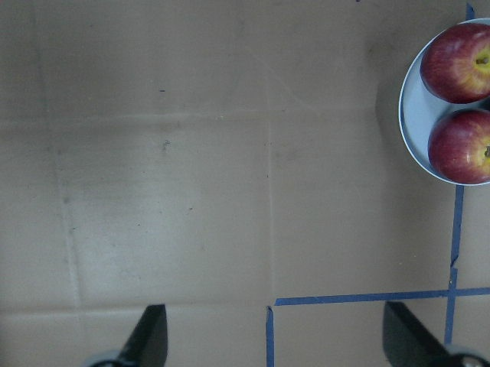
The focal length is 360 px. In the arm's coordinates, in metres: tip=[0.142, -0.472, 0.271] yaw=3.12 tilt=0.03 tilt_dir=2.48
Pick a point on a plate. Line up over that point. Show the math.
Plate: pixel (421, 108)
Spot straight below the gripper: (253, 205)
Offset right in the picture ≈ 0.193 m
Offset up in the picture ≈ 0.109 m
Picture right, in the arm's axes = (cos(yaw), sin(yaw)) = (cos(3.12), sin(3.12)) = (-1.000, 0.022)
Picture up, in the arm's axes = (-sin(yaw), cos(yaw)) = (-0.022, -1.000)
Move = offset right · picture right + offset up · picture up = 0.193 · (-1.000, 0.022) + 0.109 · (-0.022, -1.000) = (-0.195, -0.105) m
Target = tip + move = (0.142, -0.472) + (-0.195, -0.105) = (-0.053, -0.577) m
Distance to move = √((-0.195)² + (-0.105)²) = 0.221 m
Lined up before moving (within 0.02 m)? 0.221 ≥ 0.02, so no
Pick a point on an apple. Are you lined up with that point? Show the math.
Apple: pixel (455, 64)
Spot straight below the gripper: (253, 205)
Offset right in the picture ≈ 0.191 m
Offset up in the picture ≈ 0.145 m
Picture right, in the arm's axes = (cos(yaw), sin(yaw)) = (cos(3.12), sin(3.12)) = (-1.000, 0.022)
Picture up, in the arm's axes = (-sin(yaw), cos(yaw)) = (-0.022, -1.000)
Move = offset right · picture right + offset up · picture up = 0.191 · (-1.000, 0.022) + 0.145 · (-0.022, -1.000) = (-0.194, -0.141) m
Target = tip + move = (0.142, -0.472) + (-0.194, -0.141) = (-0.052, -0.613) m
Distance to move = √((-0.194)² + (-0.141)²) = 0.240 m
Lined up (within 0.02 m)? 0.240 ≥ 0.02, so no
